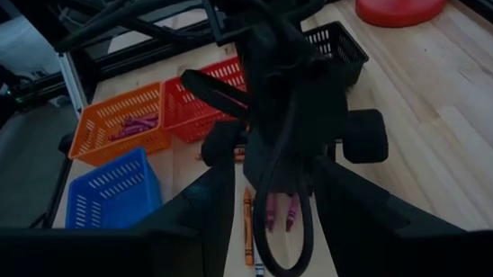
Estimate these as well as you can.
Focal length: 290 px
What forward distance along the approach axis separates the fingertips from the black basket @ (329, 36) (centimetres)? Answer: Approx. 39.7 cm.
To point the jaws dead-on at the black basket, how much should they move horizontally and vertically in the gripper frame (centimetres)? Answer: Shift it 12.3 cm to the right and 1.2 cm up.
